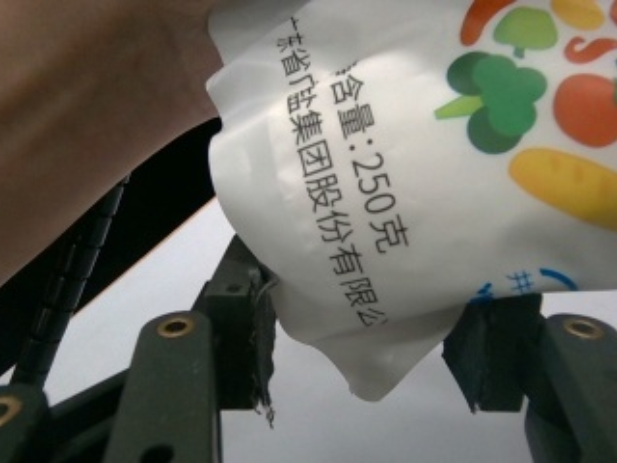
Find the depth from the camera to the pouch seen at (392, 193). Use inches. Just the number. 3.4
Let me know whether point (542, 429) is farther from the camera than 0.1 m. No.
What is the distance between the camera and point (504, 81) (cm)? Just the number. 8.2
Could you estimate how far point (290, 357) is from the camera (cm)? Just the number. 24.0
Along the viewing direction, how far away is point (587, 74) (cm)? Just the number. 7.7
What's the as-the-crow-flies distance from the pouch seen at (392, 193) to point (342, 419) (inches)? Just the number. 5.7
